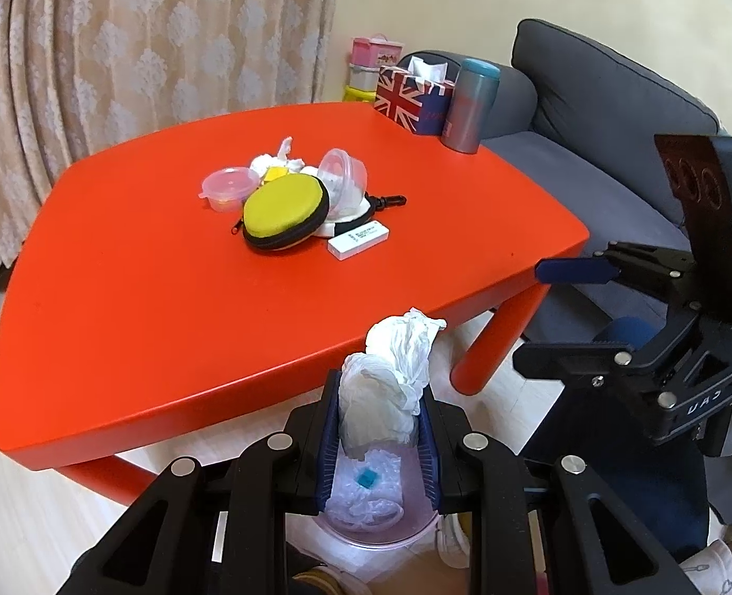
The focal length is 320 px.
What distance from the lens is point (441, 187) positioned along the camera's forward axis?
378 millimetres

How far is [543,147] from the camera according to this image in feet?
2.525

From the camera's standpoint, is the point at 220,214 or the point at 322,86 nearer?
the point at 220,214

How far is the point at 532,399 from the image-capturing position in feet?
2.347

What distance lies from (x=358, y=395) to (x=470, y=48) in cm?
166.6

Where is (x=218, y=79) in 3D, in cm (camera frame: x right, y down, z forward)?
(-56.5, -82.3, 92.5)

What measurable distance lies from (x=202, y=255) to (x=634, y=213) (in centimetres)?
92.0

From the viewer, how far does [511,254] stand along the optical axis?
0.306 metres

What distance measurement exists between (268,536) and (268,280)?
0.686 ft

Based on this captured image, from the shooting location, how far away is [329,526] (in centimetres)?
33.2

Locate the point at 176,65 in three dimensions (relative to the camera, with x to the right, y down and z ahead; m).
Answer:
(-0.678, -0.819, 0.772)

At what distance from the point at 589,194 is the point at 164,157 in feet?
2.751

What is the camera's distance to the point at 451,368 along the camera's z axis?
757 millimetres

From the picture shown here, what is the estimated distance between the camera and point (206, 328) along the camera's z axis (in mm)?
203

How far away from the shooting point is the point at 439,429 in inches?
3.30

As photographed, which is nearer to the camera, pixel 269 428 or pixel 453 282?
pixel 453 282

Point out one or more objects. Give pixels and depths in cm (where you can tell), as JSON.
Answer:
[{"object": "crumpled white tissue", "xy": [394, 371], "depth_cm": 10.5}, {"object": "clear pink bin", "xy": [373, 529]}, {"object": "orange table", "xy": [163, 314], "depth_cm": 20.5}]

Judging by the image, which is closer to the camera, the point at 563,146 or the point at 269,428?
the point at 269,428
